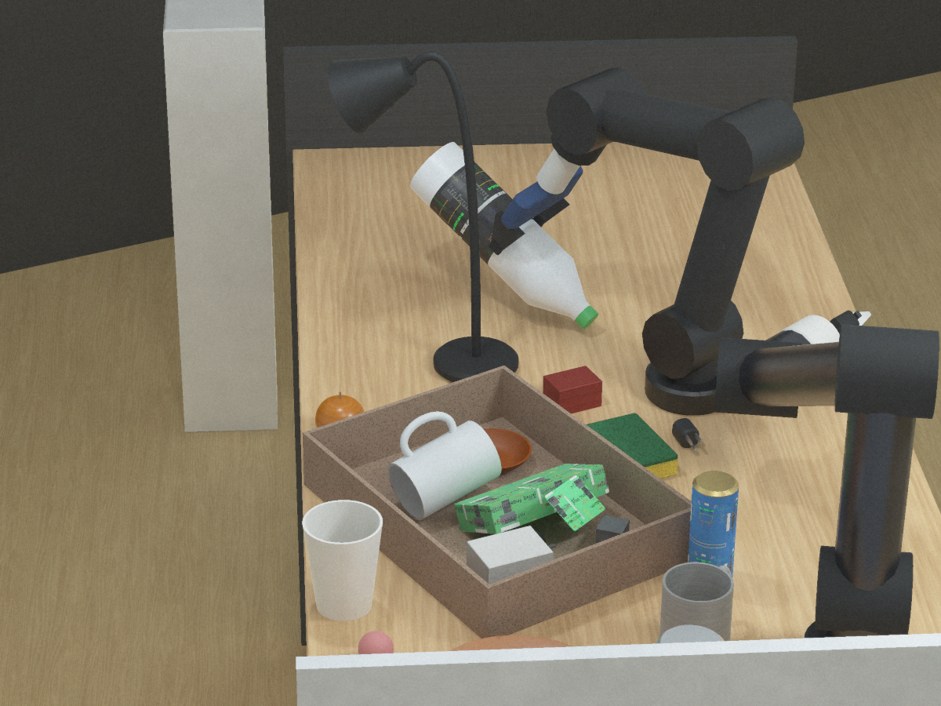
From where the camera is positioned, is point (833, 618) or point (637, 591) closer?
point (833, 618)

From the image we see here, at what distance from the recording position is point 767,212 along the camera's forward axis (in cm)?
388.7

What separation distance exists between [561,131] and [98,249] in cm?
262.4

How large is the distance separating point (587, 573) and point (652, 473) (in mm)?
187

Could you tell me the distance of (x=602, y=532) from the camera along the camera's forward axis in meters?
3.074

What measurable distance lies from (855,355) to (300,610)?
201.6cm

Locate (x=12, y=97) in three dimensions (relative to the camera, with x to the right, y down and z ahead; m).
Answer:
(-0.976, -0.543, 5.551)

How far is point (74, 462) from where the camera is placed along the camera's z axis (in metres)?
5.051

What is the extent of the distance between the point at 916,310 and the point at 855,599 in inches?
113.36

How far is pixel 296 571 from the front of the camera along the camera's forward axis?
15.523 feet

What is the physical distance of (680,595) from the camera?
9.632 ft

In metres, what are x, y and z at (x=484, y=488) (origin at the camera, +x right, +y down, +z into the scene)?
(0.017, 0.167, 3.210)

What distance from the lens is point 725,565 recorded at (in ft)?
9.890

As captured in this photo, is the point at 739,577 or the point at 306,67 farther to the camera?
the point at 306,67

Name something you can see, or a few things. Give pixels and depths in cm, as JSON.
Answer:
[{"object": "box", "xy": [574, 389], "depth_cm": 335.6}]

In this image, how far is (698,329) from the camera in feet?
10.898

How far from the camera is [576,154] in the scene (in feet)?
11.032

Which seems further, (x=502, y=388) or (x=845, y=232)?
(x=845, y=232)
